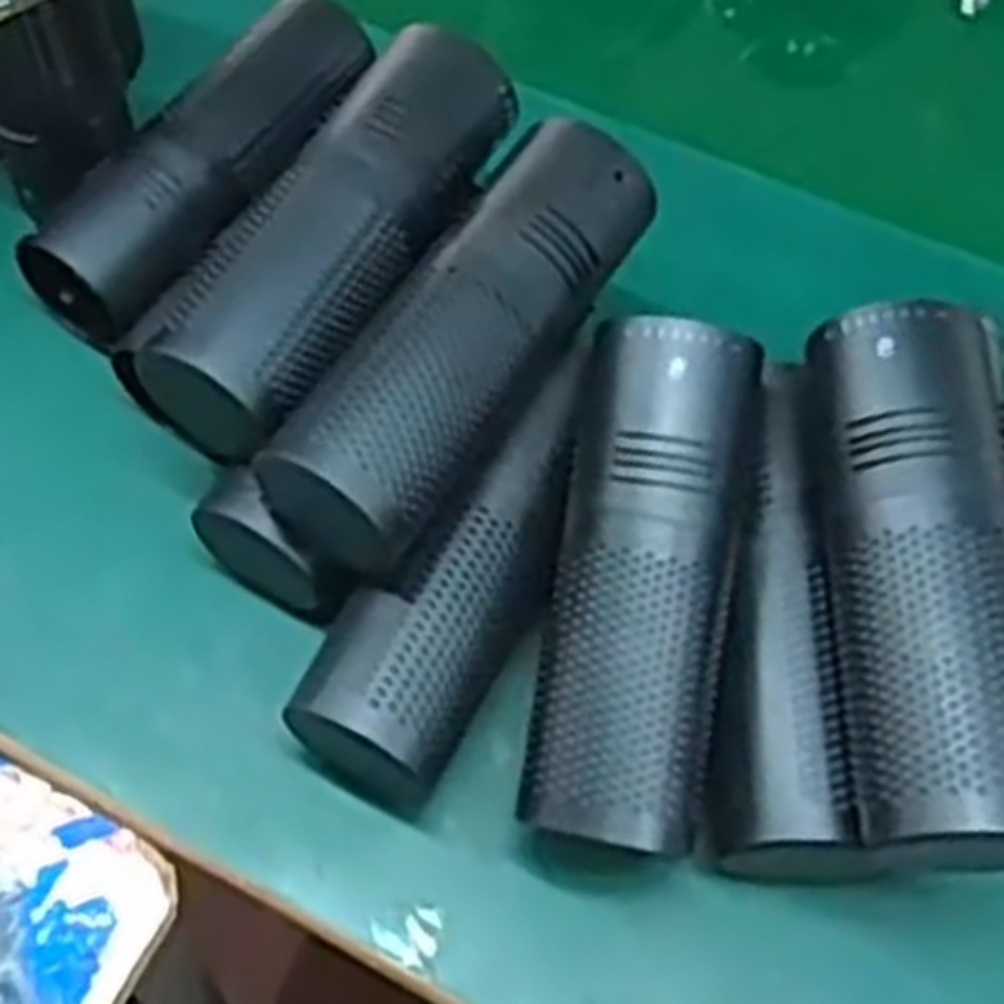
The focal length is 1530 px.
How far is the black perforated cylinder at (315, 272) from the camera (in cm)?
53.4
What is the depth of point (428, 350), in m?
0.475
